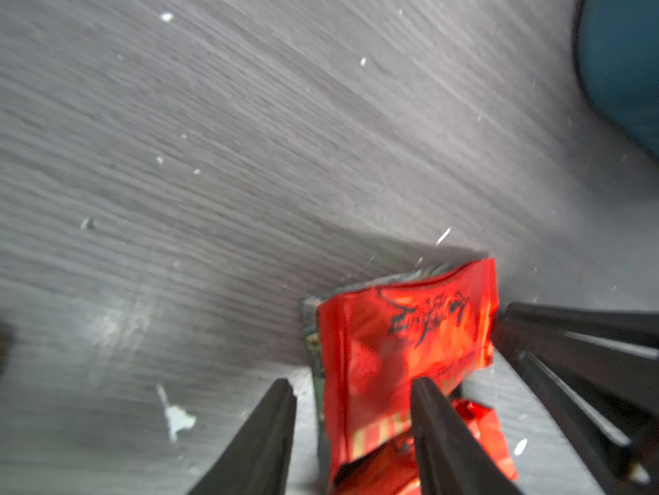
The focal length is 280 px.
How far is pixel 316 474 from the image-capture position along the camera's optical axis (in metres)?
0.119

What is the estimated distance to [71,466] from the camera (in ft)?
0.306

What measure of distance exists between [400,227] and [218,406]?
96 mm

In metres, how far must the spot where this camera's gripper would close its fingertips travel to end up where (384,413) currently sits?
0.017

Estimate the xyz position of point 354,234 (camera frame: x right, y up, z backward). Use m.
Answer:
(0.011, 0.005, -0.114)

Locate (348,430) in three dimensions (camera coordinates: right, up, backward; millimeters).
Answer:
(7, -58, -95)

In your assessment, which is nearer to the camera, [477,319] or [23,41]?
[23,41]

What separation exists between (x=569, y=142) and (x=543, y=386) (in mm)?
127

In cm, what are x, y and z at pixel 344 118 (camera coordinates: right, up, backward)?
(0.6, 4.8, -10.8)

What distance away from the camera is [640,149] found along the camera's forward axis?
0.172 metres

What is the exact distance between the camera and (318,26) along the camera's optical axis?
102mm

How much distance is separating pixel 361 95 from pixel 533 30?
107 mm

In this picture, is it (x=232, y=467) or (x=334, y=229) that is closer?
(x=232, y=467)

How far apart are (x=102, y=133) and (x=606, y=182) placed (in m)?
0.257

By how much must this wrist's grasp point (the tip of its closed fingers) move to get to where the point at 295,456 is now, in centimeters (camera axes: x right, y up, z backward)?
(-2.0, -3.1, -1.9)

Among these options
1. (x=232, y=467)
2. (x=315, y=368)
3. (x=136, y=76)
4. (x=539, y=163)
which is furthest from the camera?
(x=539, y=163)

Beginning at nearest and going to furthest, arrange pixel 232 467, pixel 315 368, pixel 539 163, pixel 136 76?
1. pixel 232 467
2. pixel 136 76
3. pixel 315 368
4. pixel 539 163

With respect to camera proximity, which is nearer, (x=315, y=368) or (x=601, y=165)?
(x=315, y=368)

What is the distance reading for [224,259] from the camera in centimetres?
10.0

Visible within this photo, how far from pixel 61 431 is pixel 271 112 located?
0.381ft

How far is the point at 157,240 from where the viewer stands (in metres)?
0.094

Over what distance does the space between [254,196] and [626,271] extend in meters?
0.249

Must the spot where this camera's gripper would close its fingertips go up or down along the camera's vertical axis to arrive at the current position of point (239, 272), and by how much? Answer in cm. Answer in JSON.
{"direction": "up", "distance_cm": 4.0}

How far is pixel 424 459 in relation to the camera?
61 mm

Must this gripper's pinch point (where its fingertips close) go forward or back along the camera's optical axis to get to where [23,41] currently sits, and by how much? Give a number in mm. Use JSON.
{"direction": "back", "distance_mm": 17}

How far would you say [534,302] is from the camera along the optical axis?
6.00 inches

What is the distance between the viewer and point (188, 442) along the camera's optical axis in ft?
0.338
